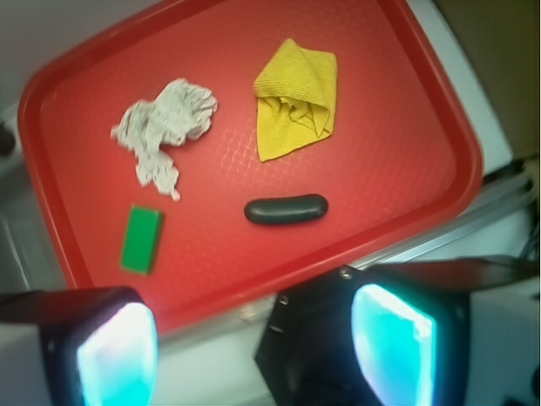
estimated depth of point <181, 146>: 0.270m.
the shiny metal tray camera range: Not in view.
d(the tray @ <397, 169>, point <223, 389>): 0.269m.
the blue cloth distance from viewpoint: Not visible.
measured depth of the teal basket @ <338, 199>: Not in this picture.
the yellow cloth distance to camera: 0.230m.
